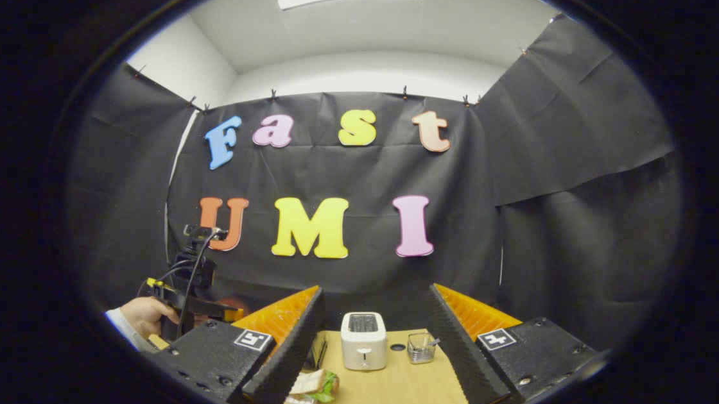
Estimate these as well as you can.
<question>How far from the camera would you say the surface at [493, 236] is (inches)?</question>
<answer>That's 31.7 inches.</answer>
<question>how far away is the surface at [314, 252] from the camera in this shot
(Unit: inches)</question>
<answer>I'd say 34.9 inches.</answer>
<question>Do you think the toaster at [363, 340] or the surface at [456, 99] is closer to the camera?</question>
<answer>Should be the toaster at [363, 340].</answer>
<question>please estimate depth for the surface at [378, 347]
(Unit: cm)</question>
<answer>It's roughly 40.1 centimetres from the lens.</answer>
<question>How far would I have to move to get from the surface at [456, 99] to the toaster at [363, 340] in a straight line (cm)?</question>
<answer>Best guess: 154.8 centimetres.</answer>
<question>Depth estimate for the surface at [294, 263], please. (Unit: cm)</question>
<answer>87.2 centimetres, roughly.</answer>
